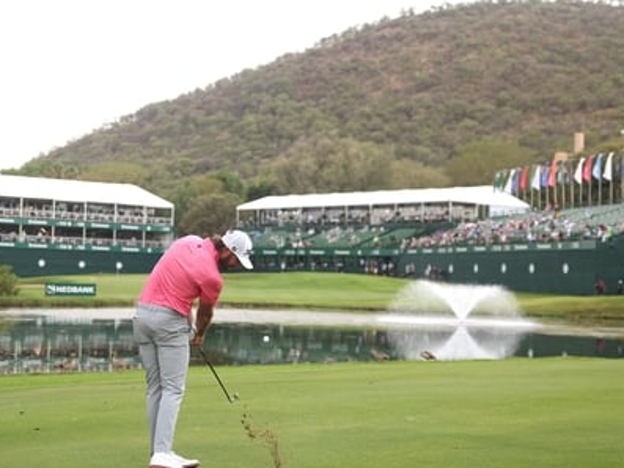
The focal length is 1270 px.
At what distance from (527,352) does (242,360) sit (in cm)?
888

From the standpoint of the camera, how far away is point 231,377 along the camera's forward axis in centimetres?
2295

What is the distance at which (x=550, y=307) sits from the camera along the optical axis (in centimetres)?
6571

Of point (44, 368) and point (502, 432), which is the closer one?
point (502, 432)

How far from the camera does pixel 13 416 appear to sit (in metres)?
15.1

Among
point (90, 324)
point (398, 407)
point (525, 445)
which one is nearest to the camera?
point (525, 445)

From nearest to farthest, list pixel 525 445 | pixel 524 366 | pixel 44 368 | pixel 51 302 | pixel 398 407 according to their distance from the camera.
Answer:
pixel 525 445 → pixel 398 407 → pixel 524 366 → pixel 44 368 → pixel 51 302

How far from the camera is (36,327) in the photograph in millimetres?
45163

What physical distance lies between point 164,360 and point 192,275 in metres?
0.76

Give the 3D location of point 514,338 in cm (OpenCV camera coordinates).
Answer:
(698, 360, 4372)

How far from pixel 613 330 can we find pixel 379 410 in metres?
37.2

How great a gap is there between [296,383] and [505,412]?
5.79 metres

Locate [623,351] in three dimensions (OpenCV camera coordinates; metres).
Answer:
(9.32, 3.51, 38.11)

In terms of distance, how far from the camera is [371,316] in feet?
196

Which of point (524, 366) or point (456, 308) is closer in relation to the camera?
point (524, 366)

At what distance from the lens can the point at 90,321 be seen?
50.3 metres

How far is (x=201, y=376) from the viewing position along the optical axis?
2427 centimetres

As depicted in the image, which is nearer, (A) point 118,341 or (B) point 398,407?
(B) point 398,407

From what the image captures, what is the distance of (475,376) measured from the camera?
21607 millimetres

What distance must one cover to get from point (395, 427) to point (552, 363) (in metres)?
12.9

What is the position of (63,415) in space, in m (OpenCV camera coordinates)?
(-2.98, 2.18, 15.14)

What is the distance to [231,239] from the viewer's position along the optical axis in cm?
1061

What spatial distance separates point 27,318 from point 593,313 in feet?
92.2
